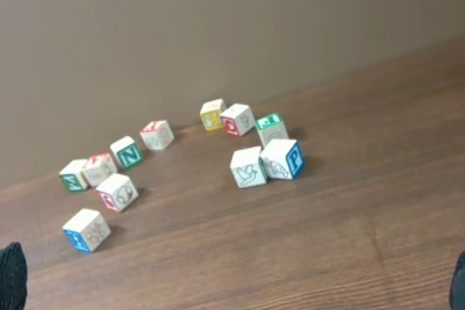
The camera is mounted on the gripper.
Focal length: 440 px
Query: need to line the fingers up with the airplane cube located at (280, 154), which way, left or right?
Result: Right.
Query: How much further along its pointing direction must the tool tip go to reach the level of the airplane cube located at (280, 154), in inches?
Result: About 12.1in.
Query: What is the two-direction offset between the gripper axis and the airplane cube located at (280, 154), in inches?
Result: Right: 1.5in and down: 5.9in.
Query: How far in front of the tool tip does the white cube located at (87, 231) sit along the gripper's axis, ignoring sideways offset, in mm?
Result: About 280mm.
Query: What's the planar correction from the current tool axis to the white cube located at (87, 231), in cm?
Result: Left: 15.5cm and down: 22.5cm.
